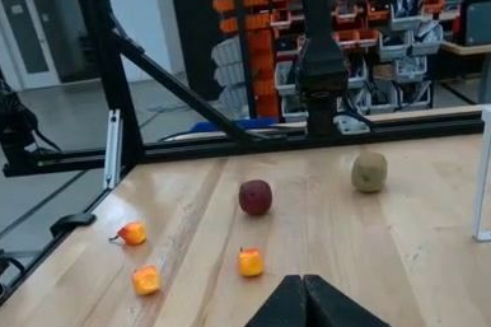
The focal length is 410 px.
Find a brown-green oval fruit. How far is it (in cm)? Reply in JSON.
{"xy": [369, 168], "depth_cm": 54.2}
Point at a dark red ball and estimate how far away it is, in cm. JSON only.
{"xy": [253, 191], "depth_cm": 52.3}
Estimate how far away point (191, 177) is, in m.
0.700
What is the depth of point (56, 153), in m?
0.836
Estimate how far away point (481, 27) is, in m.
2.054
